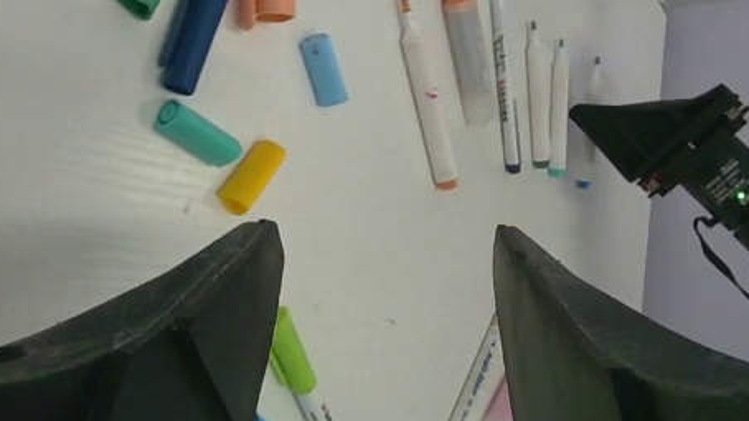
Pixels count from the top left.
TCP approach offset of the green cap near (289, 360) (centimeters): 2.3
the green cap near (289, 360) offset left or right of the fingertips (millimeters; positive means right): -43
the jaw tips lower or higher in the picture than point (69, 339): higher
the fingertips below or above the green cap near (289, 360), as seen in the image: above
